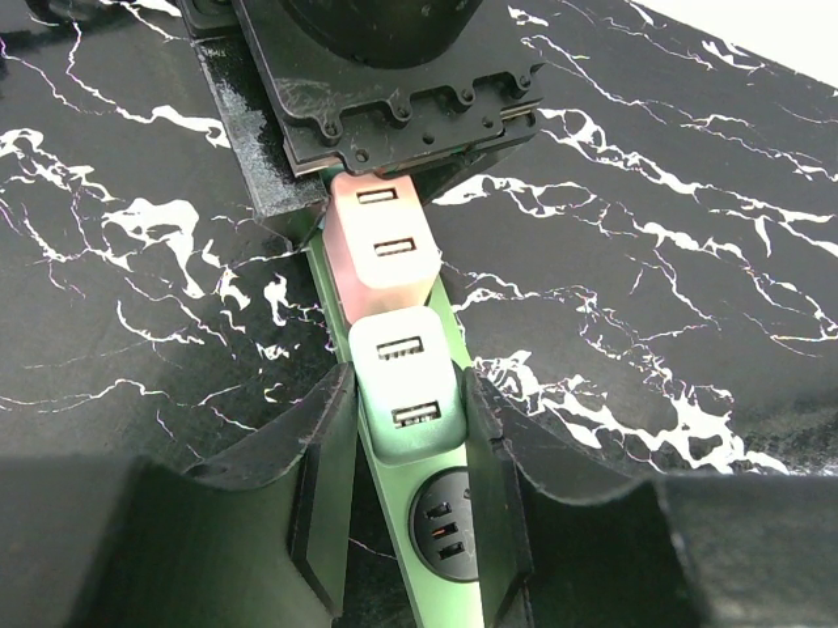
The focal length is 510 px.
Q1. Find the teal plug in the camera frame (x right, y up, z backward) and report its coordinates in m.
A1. -0.006, -0.007, -0.138

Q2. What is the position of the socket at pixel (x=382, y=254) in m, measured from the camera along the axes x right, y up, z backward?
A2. -0.011, 0.018, -0.143

